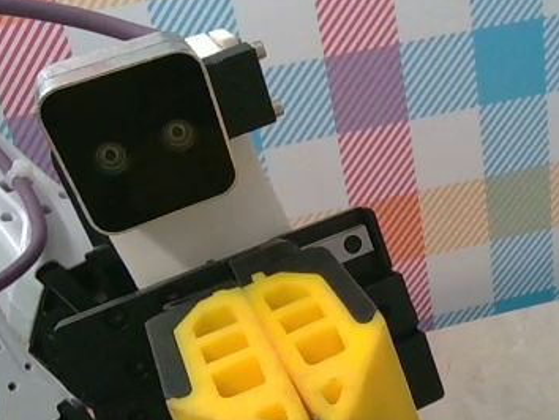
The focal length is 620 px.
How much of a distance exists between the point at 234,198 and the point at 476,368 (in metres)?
0.540

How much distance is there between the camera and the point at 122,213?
17.0 cm

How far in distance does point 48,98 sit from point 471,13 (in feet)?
2.143

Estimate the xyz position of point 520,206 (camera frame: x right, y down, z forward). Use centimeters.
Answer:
(31.0, -0.6, 77.8)

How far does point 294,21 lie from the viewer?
2.291ft

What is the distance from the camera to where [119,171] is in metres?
0.165

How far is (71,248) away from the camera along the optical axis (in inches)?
12.69

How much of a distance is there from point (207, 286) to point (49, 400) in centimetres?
31.7

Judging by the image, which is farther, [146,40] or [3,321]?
[3,321]

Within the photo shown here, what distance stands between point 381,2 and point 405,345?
1.923 feet

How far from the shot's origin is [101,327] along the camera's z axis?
172 millimetres

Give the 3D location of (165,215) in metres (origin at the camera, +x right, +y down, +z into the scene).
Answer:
(-0.032, 0.002, 0.181)

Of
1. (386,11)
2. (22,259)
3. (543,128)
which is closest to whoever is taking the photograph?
(22,259)

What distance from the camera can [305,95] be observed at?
71.9 centimetres

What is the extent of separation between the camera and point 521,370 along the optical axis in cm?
62.3

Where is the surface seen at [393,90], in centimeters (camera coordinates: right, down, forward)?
(13.4, -13.7, 72.6)

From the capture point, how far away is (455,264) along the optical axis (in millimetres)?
789

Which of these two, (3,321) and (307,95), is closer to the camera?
(3,321)

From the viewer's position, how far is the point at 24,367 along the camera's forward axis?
438mm

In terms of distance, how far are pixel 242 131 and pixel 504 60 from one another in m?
0.635

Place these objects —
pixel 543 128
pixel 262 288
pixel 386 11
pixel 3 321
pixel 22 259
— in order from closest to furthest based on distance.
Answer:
1. pixel 262 288
2. pixel 22 259
3. pixel 3 321
4. pixel 386 11
5. pixel 543 128

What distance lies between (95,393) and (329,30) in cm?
59.6

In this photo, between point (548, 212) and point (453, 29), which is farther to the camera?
point (548, 212)
